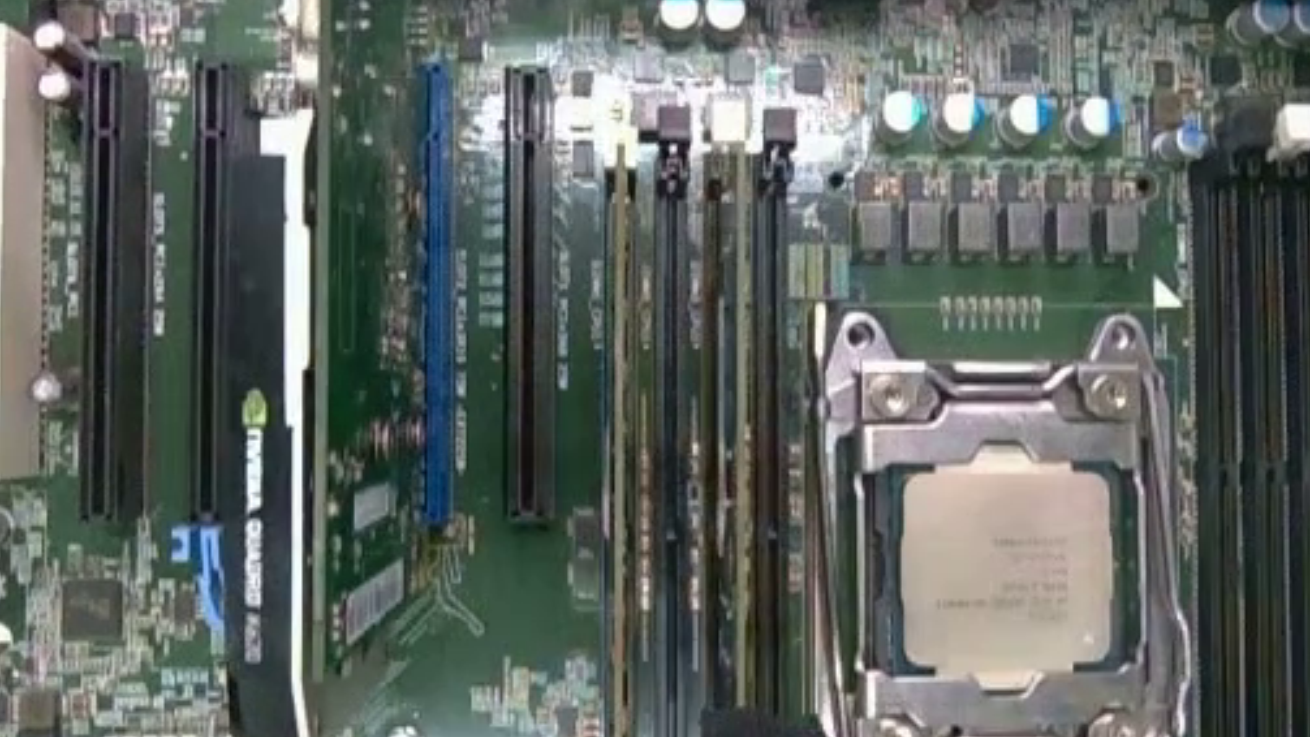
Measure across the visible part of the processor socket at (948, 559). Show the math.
Actual size ≈ 7.6 cm
Opposite edges: (811, 558), (1175, 563)
Size in the image = √((1175 − 811)² + (563 − 558)²) = 364 px
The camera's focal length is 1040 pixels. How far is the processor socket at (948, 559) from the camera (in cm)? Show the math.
Distance from the camera = focal length × actual size ÷ size in the image = 1040 × 7.6 ÷ 364 = 21.7 cm
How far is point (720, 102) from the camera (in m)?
0.20
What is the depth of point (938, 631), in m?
0.21
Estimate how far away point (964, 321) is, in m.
0.21
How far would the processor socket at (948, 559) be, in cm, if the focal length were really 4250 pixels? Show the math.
Distance from the camera = focal length × actual size ÷ size in the image = 4250 × 7.6 ÷ 364 = 88.7 cm
